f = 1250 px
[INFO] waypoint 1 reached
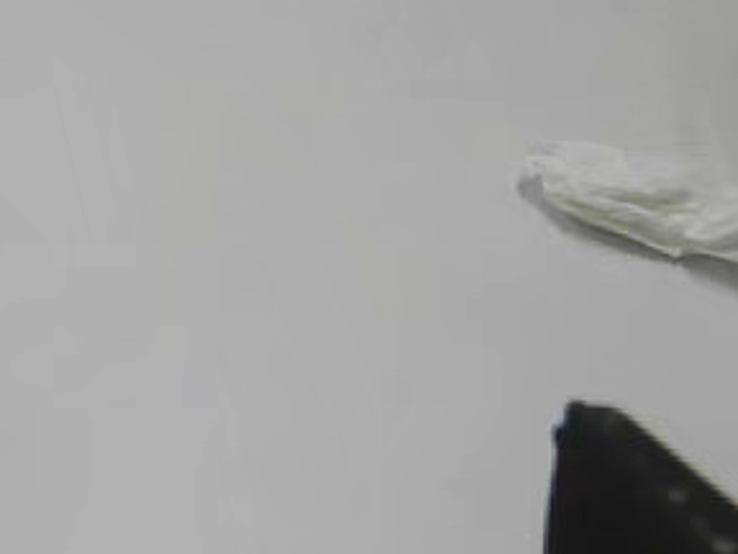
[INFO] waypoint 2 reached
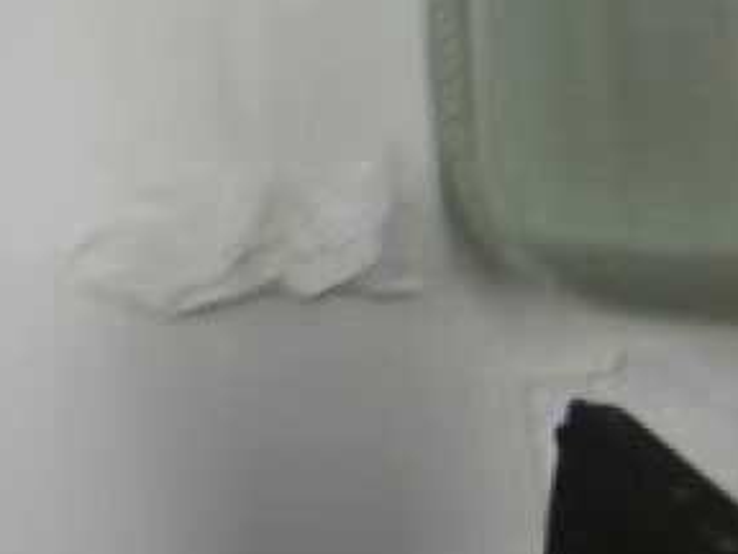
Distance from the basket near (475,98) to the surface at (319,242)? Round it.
3 inches.
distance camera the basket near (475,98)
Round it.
15 inches.
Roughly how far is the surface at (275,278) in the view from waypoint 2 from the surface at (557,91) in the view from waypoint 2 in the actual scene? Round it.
4 inches.
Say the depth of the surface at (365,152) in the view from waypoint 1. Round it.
20 inches.
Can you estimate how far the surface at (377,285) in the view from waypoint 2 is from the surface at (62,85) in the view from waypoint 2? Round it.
4 inches.
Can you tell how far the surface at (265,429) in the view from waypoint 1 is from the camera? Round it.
16 inches.
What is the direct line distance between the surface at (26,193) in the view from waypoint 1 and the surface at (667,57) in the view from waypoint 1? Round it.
11 inches.
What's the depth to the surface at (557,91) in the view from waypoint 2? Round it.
15 inches.
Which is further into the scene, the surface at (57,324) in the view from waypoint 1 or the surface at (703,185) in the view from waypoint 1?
The surface at (703,185) in the view from waypoint 1.
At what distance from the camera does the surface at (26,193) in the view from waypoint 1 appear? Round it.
18 inches.
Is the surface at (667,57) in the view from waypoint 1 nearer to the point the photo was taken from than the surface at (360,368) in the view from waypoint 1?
Nope.
